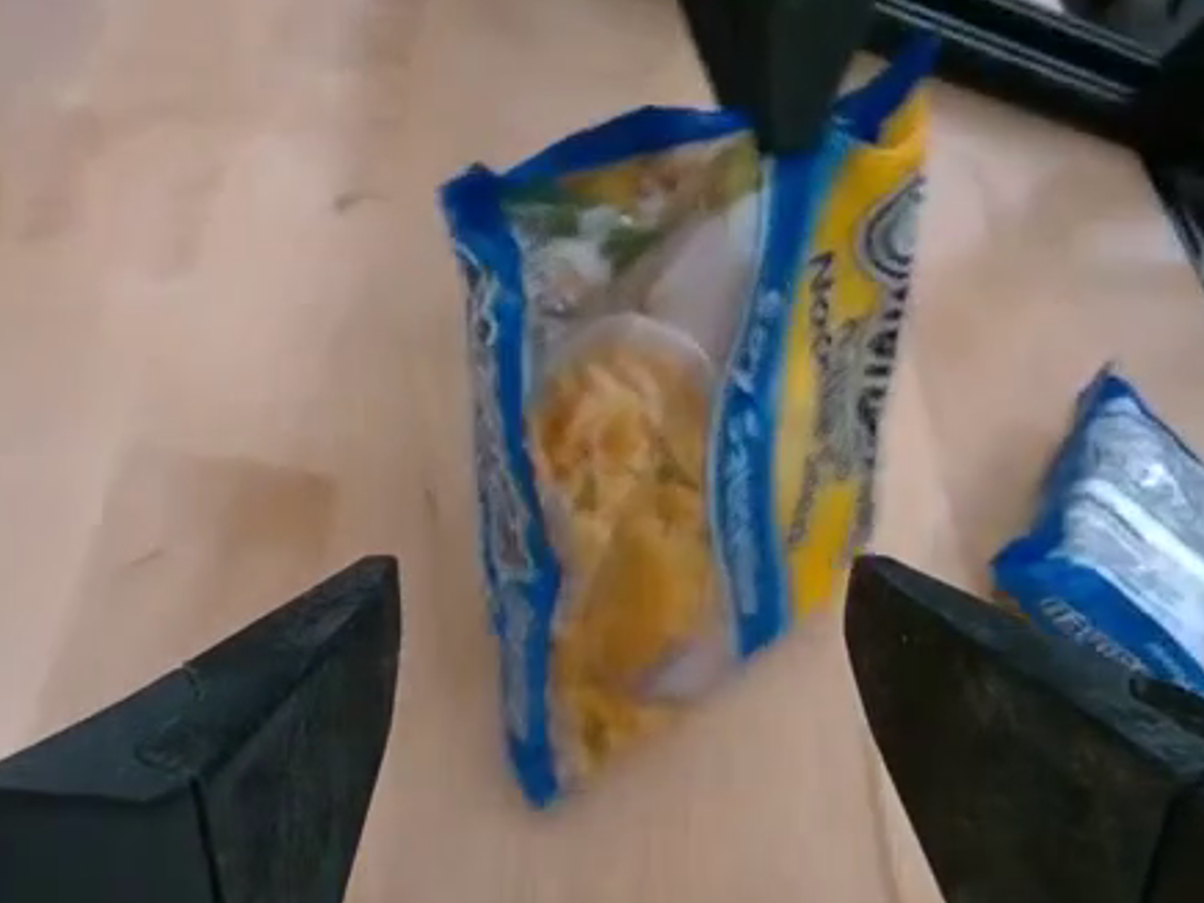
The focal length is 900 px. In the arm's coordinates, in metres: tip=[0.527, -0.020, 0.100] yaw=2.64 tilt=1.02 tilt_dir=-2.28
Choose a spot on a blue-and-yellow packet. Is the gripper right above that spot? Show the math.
Blue-and-yellow packet: pixel (688, 266)
Going straight down, the gripper lands at: (449, 819)
Offset right in the picture ≈ 0.010 m
Offset up in the picture ≈ 0.059 m
Picture right, in the arm's axes = (cos(yaw), sin(yaw)) = (cos(2.64), sin(2.64)) = (-0.877, 0.481)
Picture up, in the arm's axes = (-sin(yaw), cos(yaw)) = (-0.481, -0.877)
Move = offset right × picture right + offset up × picture up = 0.010 × (-0.877, 0.481) + 0.059 × (-0.481, -0.877) = (-0.037, -0.047) m
Goal = tip + move = (0.527, -0.020) + (-0.037, -0.047) = (0.490, -0.067) m
Distance to move = √((-0.037)² + (-0.047)²) = 0.060 m
Lined up (within 0.02 m)? 0.060 ≥ 0.02, so no
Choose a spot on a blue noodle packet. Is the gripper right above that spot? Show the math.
Blue noodle packet: pixel (1147, 570)
Going straight down, the gripper lands at: (449, 819)
Offset right in the picture ≈ 0.186 m
Offset up in the picture ≈ 0.073 m
Picture right, in the arm's axes = (cos(yaw), sin(yaw)) = (cos(2.64), sin(2.64)) = (-0.877, 0.481)
Picture up, in the arm's axes = (-sin(yaw), cos(yaw)) = (-0.481, -0.877)
Move = offset right × picture right + offset up × picture up = 0.186 × (-0.877, 0.481) + 0.073 × (-0.481, -0.877) = (-0.198, 0.025) m
Goal = tip + move = (0.527, -0.020) + (-0.198, 0.025) = (0.329, 0.005) m
Distance to move = √((-0.198)² + 0.025²) = 0.200 m
Lined up (within 0.02 m)? 0.200 ≥ 0.02, so no
